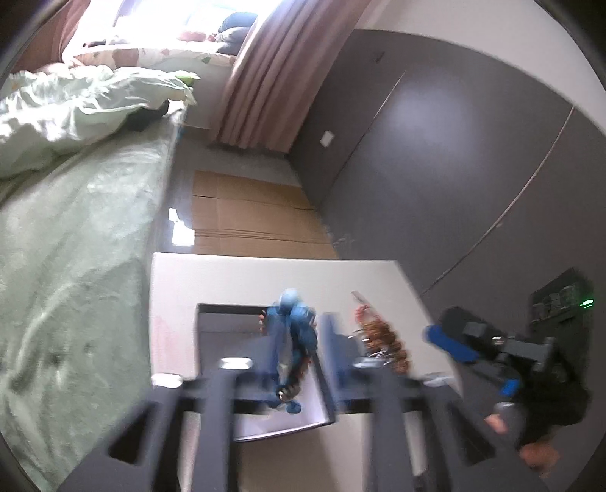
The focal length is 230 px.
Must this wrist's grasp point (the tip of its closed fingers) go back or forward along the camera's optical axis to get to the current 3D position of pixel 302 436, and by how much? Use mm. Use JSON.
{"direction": "forward", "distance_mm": 58}

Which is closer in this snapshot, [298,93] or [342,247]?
[342,247]

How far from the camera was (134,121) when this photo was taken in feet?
1.309

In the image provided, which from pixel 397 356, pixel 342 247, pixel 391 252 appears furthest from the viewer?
pixel 342 247

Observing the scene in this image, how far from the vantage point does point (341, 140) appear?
115.6cm

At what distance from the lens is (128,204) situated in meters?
0.283

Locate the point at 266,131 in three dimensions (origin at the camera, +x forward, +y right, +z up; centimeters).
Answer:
(144.8, -25.3, 89.6)

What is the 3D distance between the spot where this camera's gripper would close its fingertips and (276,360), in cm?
4.4

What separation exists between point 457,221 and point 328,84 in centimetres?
124.9

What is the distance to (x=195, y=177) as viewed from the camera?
44.04 inches

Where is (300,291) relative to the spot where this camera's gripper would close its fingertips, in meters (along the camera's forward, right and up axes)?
(0.191, -0.003, -0.009)

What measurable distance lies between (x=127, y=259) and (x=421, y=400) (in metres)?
0.315

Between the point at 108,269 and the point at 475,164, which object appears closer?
the point at 108,269

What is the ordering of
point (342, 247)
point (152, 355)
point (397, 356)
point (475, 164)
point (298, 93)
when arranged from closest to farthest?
1. point (152, 355)
2. point (397, 356)
3. point (475, 164)
4. point (342, 247)
5. point (298, 93)

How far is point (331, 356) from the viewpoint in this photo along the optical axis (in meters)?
0.090

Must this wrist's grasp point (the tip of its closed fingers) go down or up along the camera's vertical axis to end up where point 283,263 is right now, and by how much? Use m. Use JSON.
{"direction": "up", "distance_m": 0.029}

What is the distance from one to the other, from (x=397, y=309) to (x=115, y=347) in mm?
420

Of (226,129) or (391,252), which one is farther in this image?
(226,129)

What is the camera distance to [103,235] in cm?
22.5

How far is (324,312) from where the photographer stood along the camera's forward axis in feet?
1.032

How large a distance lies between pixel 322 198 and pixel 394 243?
0.571m

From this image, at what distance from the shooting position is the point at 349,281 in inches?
14.98

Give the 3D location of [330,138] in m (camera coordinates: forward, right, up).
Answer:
(1.243, 0.164, 0.719)

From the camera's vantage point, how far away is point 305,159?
4.803ft

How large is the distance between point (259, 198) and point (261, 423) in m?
1.183

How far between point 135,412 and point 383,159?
1.078m

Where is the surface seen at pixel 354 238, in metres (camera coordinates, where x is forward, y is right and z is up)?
(1.085, 0.244, 0.101)
